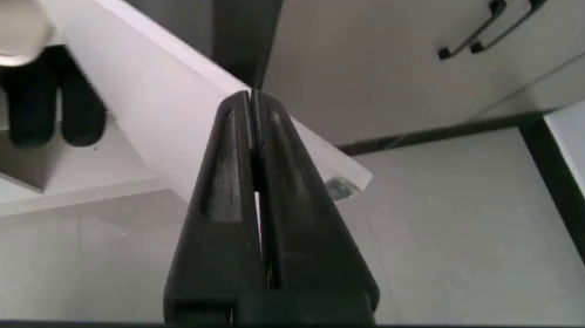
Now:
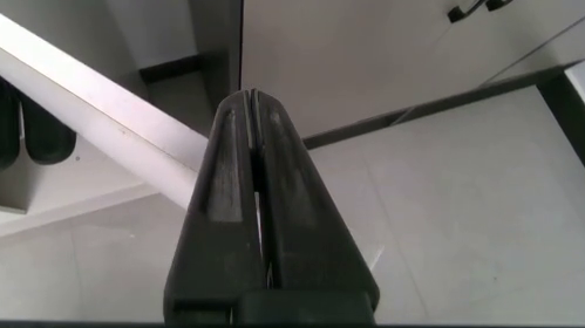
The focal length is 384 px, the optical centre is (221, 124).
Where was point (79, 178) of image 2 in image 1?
[94, 167]
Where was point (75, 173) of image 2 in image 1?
[91, 162]
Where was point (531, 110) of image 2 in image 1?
[512, 151]
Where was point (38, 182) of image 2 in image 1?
[56, 166]
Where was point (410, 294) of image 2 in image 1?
[388, 309]
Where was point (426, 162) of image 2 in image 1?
[413, 187]
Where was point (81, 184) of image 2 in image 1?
[95, 173]
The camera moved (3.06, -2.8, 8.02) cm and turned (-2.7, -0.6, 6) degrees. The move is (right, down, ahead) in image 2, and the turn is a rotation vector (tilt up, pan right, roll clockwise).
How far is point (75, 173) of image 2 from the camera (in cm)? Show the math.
In image 1: (91, 162)
Lens distortion: small
Without the rotation = (91, 162) rotated by (2.7, 0.6, -6) degrees = (100, 157)
Parallax in x = 100 − 75 = 25 px
Pixels from centre = 100 − 221 = -121 px
Depth = (focal length × move right − pixels from centre × move ahead) ÷ parallax = (384 × 3.06 − (-121) × 8.02) ÷ 25 = (1175.04 − (-970.42)) ÷ 25 = 2145.46 ÷ 25 = 85.8 cm
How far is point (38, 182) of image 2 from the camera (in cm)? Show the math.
In image 1: (56, 166)
Lens distortion: small
Without the rotation = (56, 166) rotated by (2.7, 0.6, -6) degrees = (66, 164)
Parallax in x = 66 − 38 = 28 px
Pixels from centre = 66 − 221 = -155 px
Depth = (focal length × move right − pixels from centre × move ahead) ÷ parallax = (384 × 3.06 − (-155) × 8.02) ÷ 28 = (1175.04 − (-1243.1)) ÷ 28 = 2418.14 ÷ 28 = 86.4 cm
